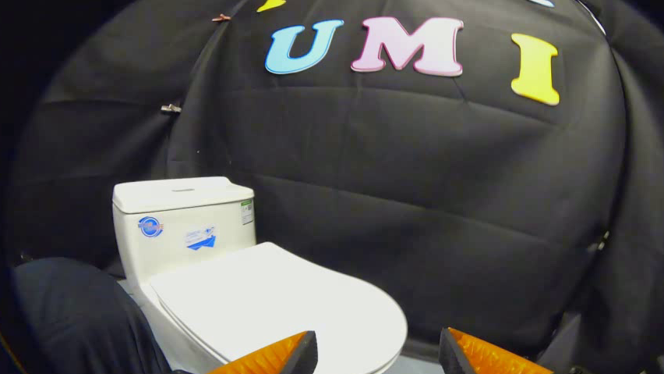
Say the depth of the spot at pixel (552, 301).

Roughly 500 millimetres.

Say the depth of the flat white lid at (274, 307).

Roughly 361 millimetres.

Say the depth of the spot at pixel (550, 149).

Roughly 525 millimetres.

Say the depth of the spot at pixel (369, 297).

Roughly 392 millimetres.

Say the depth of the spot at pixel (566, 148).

Roughly 499 millimetres.

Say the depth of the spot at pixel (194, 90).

Roughly 1150 millimetres.

